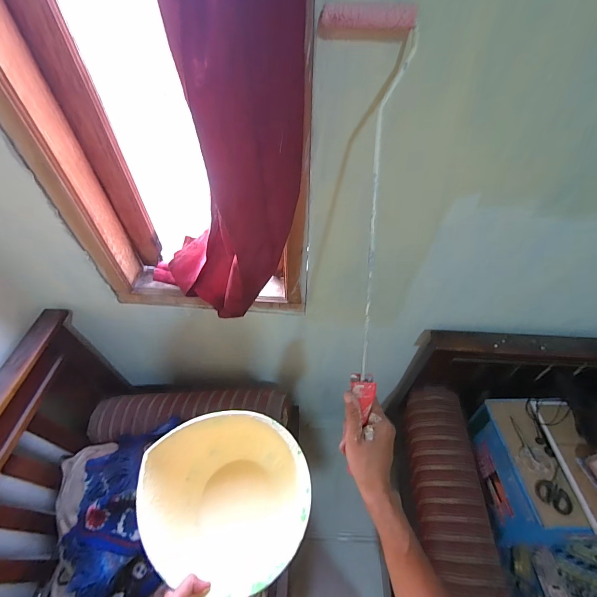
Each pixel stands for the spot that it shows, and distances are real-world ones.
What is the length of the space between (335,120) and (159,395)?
91.9cm

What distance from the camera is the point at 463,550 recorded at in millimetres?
717

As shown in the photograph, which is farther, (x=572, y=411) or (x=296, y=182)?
(x=572, y=411)

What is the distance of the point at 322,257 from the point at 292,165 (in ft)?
0.851

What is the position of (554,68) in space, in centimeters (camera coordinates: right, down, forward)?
(33.1, -29.8, 39.1)

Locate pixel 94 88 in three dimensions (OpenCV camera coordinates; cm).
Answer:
(-34.4, -35.7, 54.1)

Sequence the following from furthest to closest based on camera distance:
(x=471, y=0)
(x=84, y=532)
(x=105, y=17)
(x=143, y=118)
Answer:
(x=84, y=532)
(x=143, y=118)
(x=105, y=17)
(x=471, y=0)

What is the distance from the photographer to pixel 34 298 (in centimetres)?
84.7

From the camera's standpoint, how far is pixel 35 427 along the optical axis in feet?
2.762

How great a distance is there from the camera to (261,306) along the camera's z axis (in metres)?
0.821

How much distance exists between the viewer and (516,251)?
0.670 meters

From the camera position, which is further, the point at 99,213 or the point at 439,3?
the point at 99,213

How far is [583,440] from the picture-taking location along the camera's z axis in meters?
0.767

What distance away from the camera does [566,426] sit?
2.583ft

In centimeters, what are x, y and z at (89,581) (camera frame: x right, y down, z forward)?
(-46.3, 62.7, 72.8)

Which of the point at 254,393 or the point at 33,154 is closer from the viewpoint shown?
the point at 33,154

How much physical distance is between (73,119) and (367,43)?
52.9 cm

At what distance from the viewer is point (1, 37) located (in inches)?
18.22

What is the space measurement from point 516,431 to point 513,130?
0.724 m

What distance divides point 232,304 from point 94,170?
39.0cm

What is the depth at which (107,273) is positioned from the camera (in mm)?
767

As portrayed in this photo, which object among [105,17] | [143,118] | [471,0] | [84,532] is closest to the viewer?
[471,0]

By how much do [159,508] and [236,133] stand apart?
51.9cm
